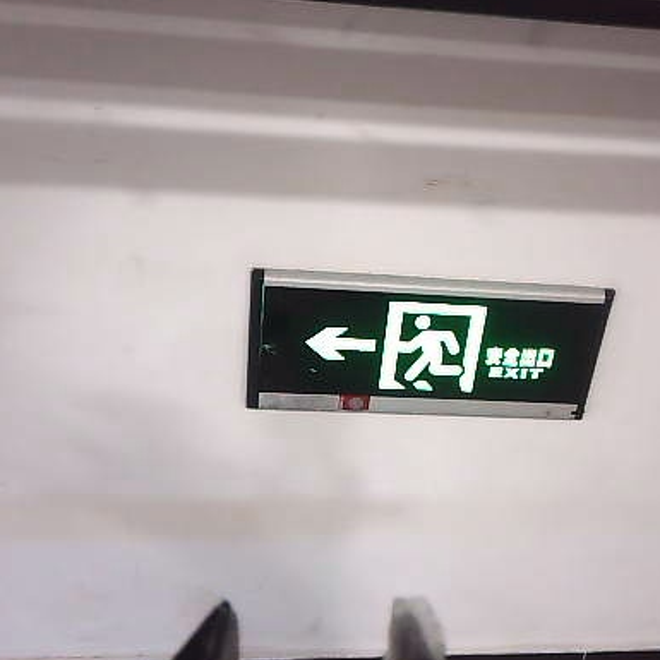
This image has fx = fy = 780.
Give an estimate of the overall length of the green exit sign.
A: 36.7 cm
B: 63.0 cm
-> A
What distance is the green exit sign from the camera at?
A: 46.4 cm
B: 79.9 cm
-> B
